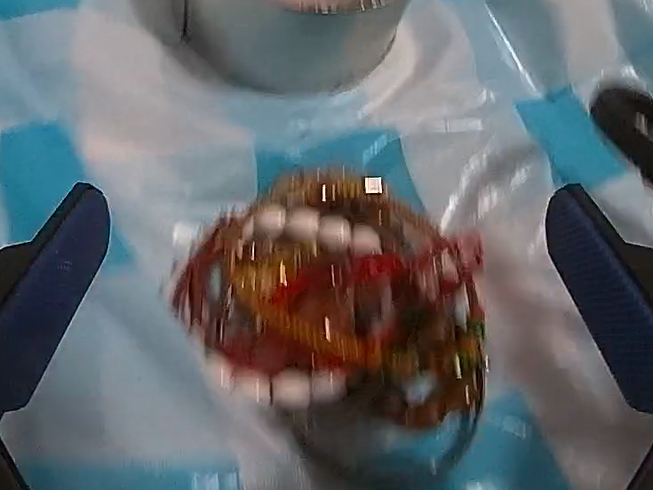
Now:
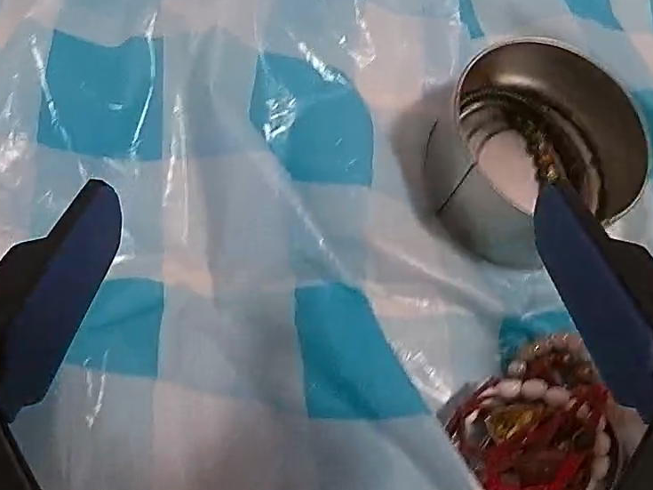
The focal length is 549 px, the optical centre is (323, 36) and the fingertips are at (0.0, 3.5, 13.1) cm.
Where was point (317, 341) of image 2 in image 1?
[17, 191]
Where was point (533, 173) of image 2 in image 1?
out of view
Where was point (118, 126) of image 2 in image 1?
out of view
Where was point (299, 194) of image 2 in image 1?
[6, 31]
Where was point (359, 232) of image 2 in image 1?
[69, 63]
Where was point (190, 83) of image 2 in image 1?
out of view
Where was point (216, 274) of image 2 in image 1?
out of view
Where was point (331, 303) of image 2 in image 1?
[31, 146]
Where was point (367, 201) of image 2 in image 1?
[80, 29]
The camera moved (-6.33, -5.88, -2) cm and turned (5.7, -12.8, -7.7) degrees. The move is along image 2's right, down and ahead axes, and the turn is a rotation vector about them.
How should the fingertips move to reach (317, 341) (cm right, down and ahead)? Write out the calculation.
Match in image 1: (17, 191)
Lens distortion: too large to triangulate
Depth ≈ 17.8 cm
Right of the camera ≈ -0.2 cm
Down from the camera ≈ 11.1 cm
From the fingertips = (right, down, depth) − fingertips = (-0.2, 11.1, 17.8) − (0.0, 3.5, 13.1) = (-0.2, 7.6, 4.7) cm
Between the fingers? no
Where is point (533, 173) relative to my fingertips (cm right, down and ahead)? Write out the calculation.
Match in image 1: out of view, so can't triangulate
Depth ≈ 25.1 cm
Right of the camera ≈ 10.4 cm
Down from the camera ≈ 6.8 cm
From the fingertips = (right, down, depth) − fingertips = (10.4, 6.8, 25.1) − (0.0, 3.5, 13.1) = (10.4, 3.3, 12.0) cm
Between the fingers? no
